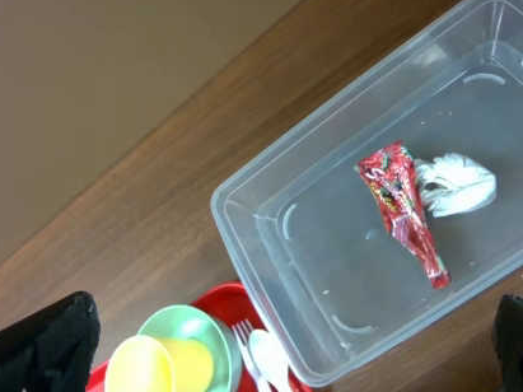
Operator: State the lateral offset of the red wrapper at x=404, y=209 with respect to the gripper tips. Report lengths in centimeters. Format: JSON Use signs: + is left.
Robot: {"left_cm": -9.6}
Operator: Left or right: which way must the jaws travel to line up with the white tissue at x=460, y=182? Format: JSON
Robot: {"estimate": "right"}
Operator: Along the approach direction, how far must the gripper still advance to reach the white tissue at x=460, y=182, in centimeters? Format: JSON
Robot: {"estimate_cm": 25.8}
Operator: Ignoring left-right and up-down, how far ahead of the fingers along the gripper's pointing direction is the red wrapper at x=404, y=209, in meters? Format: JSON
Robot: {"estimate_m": 0.251}
